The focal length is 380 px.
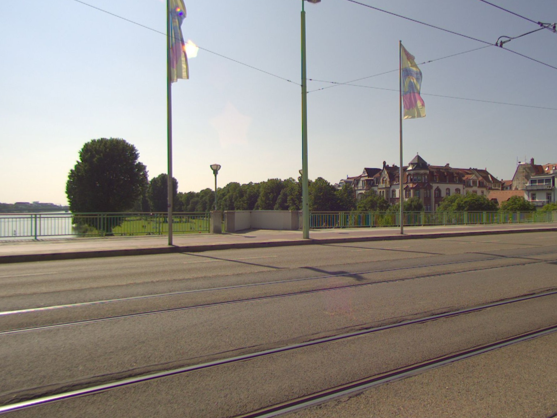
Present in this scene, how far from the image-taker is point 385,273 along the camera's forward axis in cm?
766

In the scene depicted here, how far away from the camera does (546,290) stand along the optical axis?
6097 mm

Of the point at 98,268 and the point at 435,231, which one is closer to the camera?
the point at 98,268

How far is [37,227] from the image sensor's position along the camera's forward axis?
1671 centimetres

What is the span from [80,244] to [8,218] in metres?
5.05

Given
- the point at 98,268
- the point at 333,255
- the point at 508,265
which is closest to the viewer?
the point at 508,265

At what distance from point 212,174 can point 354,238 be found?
26.3 ft

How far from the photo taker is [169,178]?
47.9ft

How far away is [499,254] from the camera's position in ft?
34.1

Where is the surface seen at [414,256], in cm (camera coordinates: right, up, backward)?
(362, -121, -996)

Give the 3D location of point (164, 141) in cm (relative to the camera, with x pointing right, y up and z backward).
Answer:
(-423, 242, -1441)

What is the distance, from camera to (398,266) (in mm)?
8519

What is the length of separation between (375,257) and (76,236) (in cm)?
1282

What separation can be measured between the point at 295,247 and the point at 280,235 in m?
3.07

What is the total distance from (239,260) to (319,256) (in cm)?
233

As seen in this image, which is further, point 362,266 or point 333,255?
point 333,255

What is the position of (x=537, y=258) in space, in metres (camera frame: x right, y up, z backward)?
(6.90, -1.25, -9.81)

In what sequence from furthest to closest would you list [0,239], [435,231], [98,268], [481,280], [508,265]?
[435,231] → [0,239] → [98,268] → [508,265] → [481,280]

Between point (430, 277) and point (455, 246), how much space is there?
7.40 m

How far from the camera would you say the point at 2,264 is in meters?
10.8

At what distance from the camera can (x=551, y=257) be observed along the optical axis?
974 centimetres

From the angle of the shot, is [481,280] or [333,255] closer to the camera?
[481,280]

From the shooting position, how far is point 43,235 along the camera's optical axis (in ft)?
54.7
